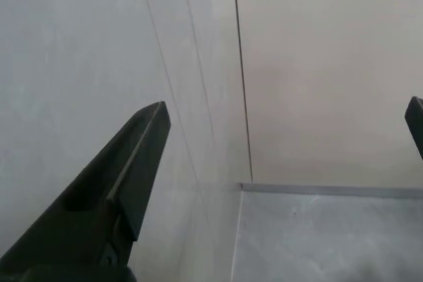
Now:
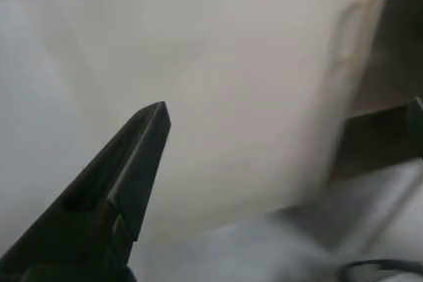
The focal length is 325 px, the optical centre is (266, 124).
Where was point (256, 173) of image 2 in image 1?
[369, 123]
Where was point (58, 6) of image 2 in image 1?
out of view
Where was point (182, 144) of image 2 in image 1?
[305, 46]
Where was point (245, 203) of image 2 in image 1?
[347, 164]
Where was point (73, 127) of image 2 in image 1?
out of view
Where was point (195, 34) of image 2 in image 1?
out of view
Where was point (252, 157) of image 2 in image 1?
[371, 96]
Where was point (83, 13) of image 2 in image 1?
out of view
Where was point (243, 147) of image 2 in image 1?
[365, 76]
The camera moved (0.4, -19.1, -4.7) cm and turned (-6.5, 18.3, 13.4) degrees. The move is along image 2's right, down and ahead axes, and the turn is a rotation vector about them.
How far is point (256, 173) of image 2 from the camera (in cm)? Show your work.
Match in image 1: (369, 123)
Lens distortion: small
With the camera's turn undone = (369, 123) rotated by (6.5, -18.3, -13.4) degrees = (256, 76)
Parallax in y = 76 - 173 = -97 px
Pixels from centre = 76 - 124 = -48 px
Depth = (focal length × move down - pixels from centre × move ahead) / parallax = (325 × (-19.1) - (-48) × (-4.7)) / (-97) = (-6207.5 - 225.6) / (-97) = -6433.1 / (-97) = 66.3 cm
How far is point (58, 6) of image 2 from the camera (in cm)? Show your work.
Match in image 1: out of view, so can't triangulate
Depth ≈ 27.8 cm
